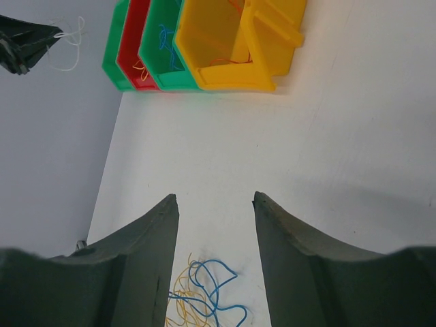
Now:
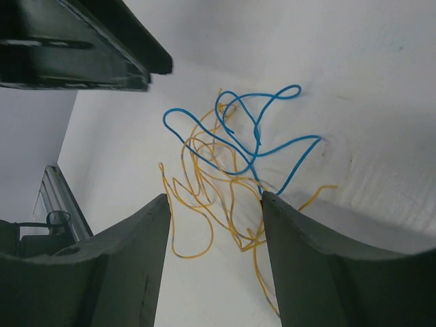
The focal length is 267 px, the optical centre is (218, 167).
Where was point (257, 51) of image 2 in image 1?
[216, 226]
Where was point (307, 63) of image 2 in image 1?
[243, 252]
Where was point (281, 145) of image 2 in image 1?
[230, 306]
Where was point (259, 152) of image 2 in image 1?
[218, 305]
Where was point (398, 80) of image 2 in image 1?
hidden
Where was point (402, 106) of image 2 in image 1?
hidden
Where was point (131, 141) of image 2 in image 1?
hidden
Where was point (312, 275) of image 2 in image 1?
on the gripper
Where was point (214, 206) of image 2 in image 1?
out of view
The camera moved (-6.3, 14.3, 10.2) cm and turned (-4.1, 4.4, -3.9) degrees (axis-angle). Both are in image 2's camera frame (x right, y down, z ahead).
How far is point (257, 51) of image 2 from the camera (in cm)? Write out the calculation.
Same point in image 1: (216, 226)
Lens distortion: small
With the camera's turn undone = (216, 226) rotated by (4.1, -4.4, 3.9) degrees = (192, 205)
Shift in y = 205 − 51 = 154 px
Pixels from centre = 205 − 167 = 38 px
Depth = (focal length × move down − pixels from centre × move ahead) / shift = (267 × 14.3 − 38 × 10.2) / 154 = (3818.1 − 387.6) / 154 = 3430.5 / 154 = 22.3 cm
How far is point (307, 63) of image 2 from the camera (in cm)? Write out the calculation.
Same point in image 1: (243, 252)
Lens distortion: small
With the camera's turn undone = (243, 252) rotated by (4.1, -4.4, 3.9) degrees = (217, 232)
Shift in y = 232 − 63 = 169 px
Pixels from centre = 232 − 167 = 65 px
Depth = (focal length × move down − pixels from centre × move ahead) / shift = (267 × 14.3 − 65 × 10.2) / 169 = (3818.1 − 663) / 169 = 3155.1 / 169 = 18.7 cm
